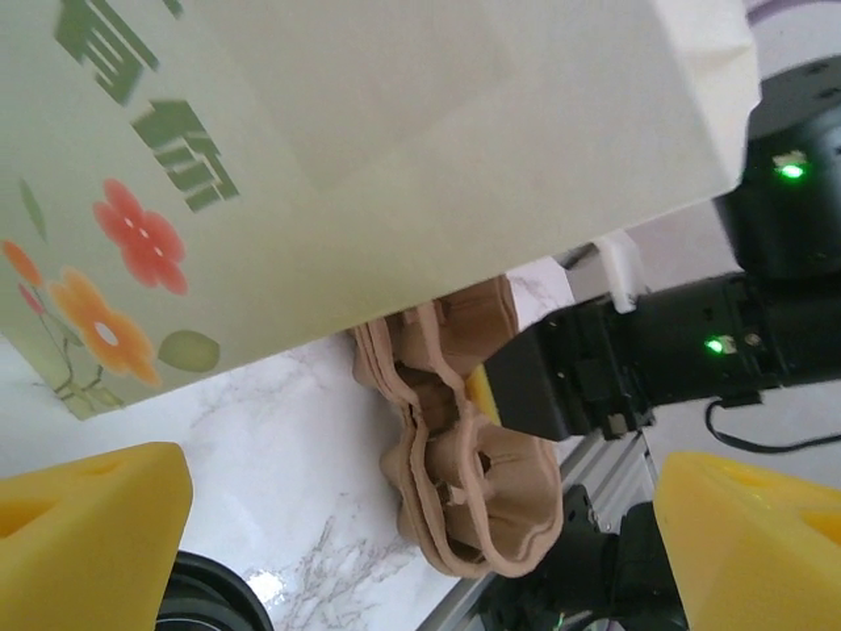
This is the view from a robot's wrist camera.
TCP correction for the brown pulp cup carrier near (477,483) = right 3 cm; down 15 cm
gripper advance to level with the brown pulp cup carrier near (477,483) = 14 cm
